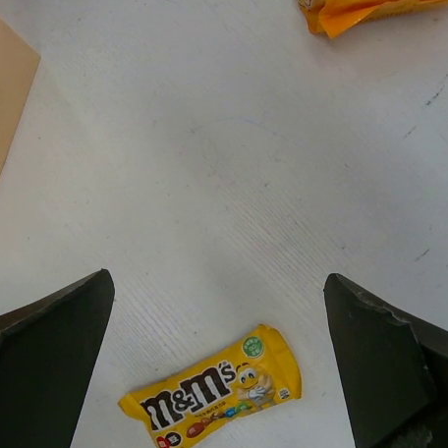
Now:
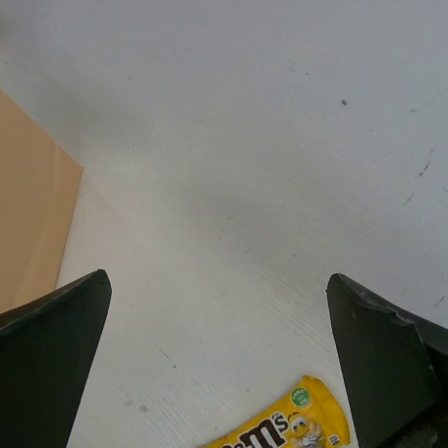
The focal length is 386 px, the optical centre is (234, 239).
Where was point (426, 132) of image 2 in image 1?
[445, 50]
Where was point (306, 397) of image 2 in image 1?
[259, 347]
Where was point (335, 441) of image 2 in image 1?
[285, 395]
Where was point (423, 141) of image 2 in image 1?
[440, 62]
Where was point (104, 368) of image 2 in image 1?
[31, 295]
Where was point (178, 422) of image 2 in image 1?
[114, 361]
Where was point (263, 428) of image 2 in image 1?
[208, 377]
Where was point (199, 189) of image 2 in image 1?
[160, 89]
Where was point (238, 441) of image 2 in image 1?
[178, 388]
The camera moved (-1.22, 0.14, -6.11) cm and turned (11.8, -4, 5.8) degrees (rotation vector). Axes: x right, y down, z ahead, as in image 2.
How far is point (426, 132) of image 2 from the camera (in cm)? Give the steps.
Same point in image 1: (445, 50)
Lens distortion: small
Without the rotation = (445, 50) rotated by (-11.8, 4, -5.8) degrees = (447, 115)
Shift in x = 447 − 426 = 21 px
Pixels from centre = 447 − 234 = 213 px
Depth = (focal length × move right − pixels from centre × move ahead) ÷ shift = (386 × (-1.22) − 213 × (-6.11)) ÷ 21 = (-470.92 − (-1301.43)) ÷ 21 = 830.51 ÷ 21 = 39.5 cm
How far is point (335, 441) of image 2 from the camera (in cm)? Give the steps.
Same point in image 1: (285, 395)
Lens distortion: small
Without the rotation = (285, 395) rotated by (-11.8, 4, -5.8) degrees = (342, 492)
Shift in y = 492 − 441 = 51 px
Pixels from centre = 492 − 239 = 253 px
Depth = (focal length × move down − pixels from centre × move ahead) ÷ shift = (386 × 0.14 − 253 × (-6.11)) ÷ 51 = (54.04 − (-1545.83)) ÷ 51 = 1599.87 ÷ 51 = 31.4 cm
